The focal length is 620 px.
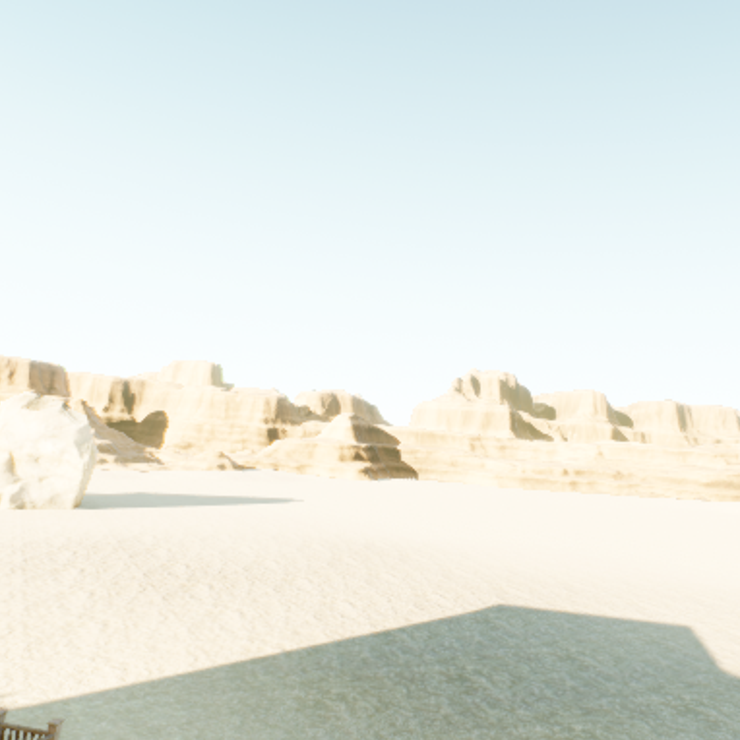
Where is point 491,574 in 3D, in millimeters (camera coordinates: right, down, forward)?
(5562, 9362, 26826)

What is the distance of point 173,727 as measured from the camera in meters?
11.6

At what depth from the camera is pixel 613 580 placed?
26746 mm

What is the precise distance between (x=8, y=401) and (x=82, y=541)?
55.8ft

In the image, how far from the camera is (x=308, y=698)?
512 inches

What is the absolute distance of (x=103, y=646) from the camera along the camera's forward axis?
15946 millimetres

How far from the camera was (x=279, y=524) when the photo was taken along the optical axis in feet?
130

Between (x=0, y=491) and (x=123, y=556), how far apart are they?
55.5 ft

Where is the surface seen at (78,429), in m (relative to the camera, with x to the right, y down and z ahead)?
(-18.73, 4.27, 43.38)

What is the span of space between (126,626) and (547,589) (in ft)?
51.0

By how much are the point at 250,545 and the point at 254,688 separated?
18.3m

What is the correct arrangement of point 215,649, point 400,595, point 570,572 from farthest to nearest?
1. point 570,572
2. point 400,595
3. point 215,649

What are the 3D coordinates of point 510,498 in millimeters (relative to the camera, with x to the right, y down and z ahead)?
(17240, 15964, 72121)

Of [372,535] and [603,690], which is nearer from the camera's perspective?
[603,690]

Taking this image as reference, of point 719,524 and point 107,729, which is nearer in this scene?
point 107,729

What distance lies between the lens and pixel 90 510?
41.1 meters

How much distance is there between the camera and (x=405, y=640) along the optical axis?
17100mm

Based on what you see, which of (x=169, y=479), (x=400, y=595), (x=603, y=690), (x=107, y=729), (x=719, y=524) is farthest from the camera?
(x=169, y=479)

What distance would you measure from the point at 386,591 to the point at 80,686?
11.6 m

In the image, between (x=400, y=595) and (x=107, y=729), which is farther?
(x=400, y=595)

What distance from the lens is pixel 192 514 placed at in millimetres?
41882

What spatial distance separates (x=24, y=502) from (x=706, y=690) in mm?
38704

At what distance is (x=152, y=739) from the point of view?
1114cm
